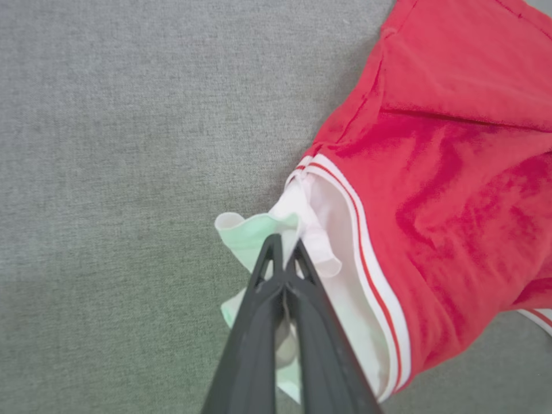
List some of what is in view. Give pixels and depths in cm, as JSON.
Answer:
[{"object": "jersey", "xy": [464, 172], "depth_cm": 16.8}]

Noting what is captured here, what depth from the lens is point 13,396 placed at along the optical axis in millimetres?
129

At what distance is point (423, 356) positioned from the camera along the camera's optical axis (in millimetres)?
125

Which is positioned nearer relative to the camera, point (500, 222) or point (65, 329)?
point (65, 329)

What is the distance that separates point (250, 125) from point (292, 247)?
9.8 cm

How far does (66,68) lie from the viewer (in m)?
0.156

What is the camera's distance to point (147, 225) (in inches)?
5.80

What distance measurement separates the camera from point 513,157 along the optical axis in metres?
0.171

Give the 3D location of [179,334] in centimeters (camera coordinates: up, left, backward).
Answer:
(-6.4, 4.8, -14.4)

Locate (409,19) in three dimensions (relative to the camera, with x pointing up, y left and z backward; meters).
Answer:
(0.140, -0.100, -0.200)

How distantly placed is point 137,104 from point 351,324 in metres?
0.157

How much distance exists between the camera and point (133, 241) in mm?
145

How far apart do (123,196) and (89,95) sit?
62mm

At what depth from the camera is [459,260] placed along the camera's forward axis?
0.481 feet

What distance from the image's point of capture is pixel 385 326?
117 millimetres

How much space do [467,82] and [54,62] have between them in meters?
0.252

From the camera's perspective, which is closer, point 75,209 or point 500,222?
point 75,209
